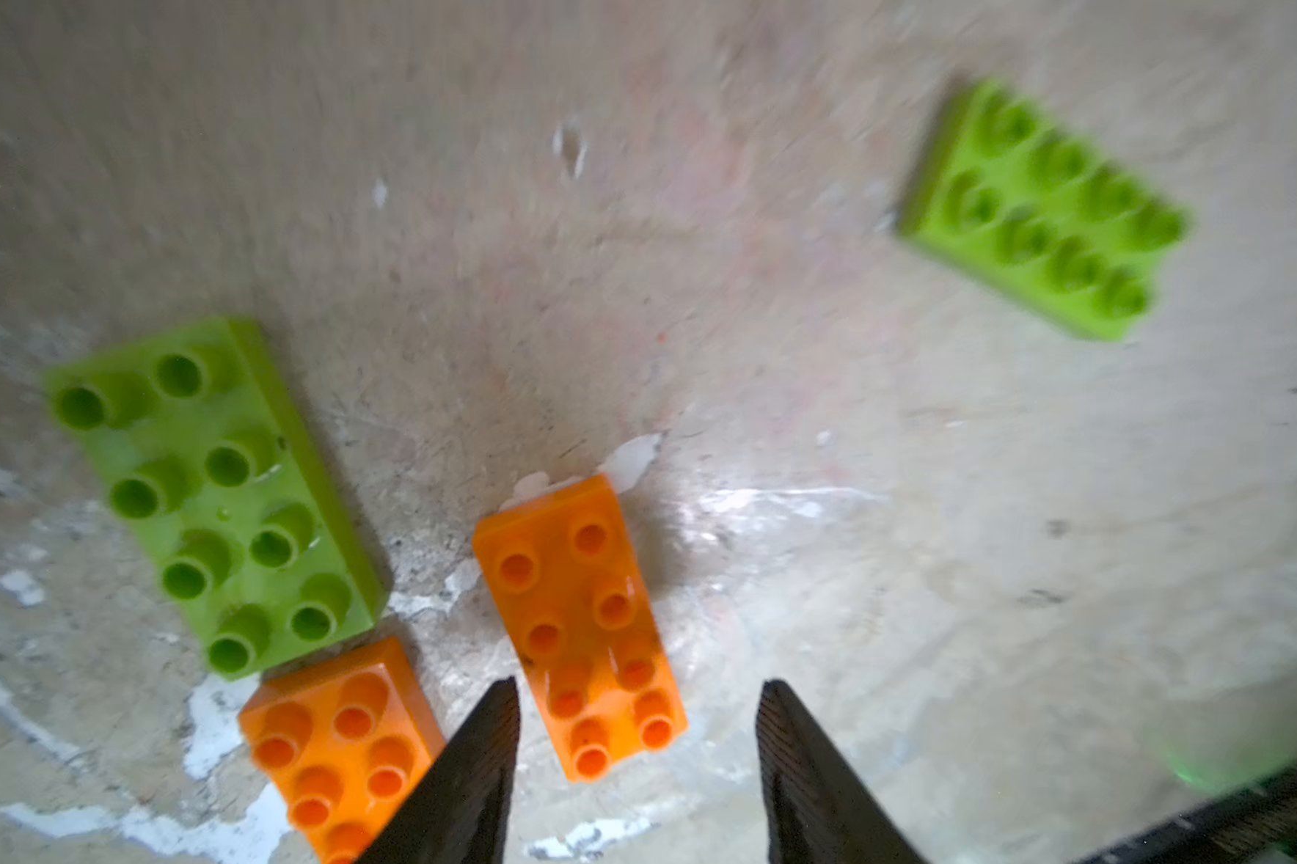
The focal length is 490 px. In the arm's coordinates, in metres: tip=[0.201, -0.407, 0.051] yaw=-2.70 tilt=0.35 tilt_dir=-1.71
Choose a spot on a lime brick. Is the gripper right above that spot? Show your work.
Lime brick: at (211, 494)
Where the gripper would land: (630, 660)
Offset right in the image ≈ -0.080 m
Offset up in the image ≈ 0.040 m
Image right, in the arm's axes = (cos(yaw), sin(yaw)) = (cos(-2.70), sin(-2.70)) = (-0.904, -0.427)
Image up, in the arm's axes = (-sin(yaw), cos(yaw)) = (0.427, -0.904)
Move = offset right · image right + offset up · image up = -0.080 · (-0.904, -0.427) + 0.040 · (0.427, -0.904) = (0.089, -0.002) m
Goal = tip + move = (0.201, -0.407) + (0.089, -0.002) = (0.290, -0.409) m
Distance to move = √(0.089² + (-0.002)²) = 0.089 m
Lined up (within 0.02 m)? 0.089 ≥ 0.02, so no
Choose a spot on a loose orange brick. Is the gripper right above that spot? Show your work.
Loose orange brick: at (582, 623)
Where the gripper would land: (630, 660)
Offset right in the image ≈ -0.011 m
Offset up in the image ≈ 0.010 m
Image right, in the arm's axes = (cos(yaw), sin(yaw)) = (cos(-2.70), sin(-2.70)) = (-0.904, -0.427)
Image up, in the arm's axes = (-sin(yaw), cos(yaw)) = (0.427, -0.904)
Move = offset right · image right + offset up · image up = -0.011 · (-0.904, -0.427) + 0.010 · (0.427, -0.904) = (0.014, -0.004) m
Goal = tip + move = (0.201, -0.407) + (0.014, -0.004) = (0.215, -0.411) m
Distance to move = √(0.014² + (-0.004)²) = 0.015 m
Lined up (within 0.02 m)? 0.015 < 0.02, so yes
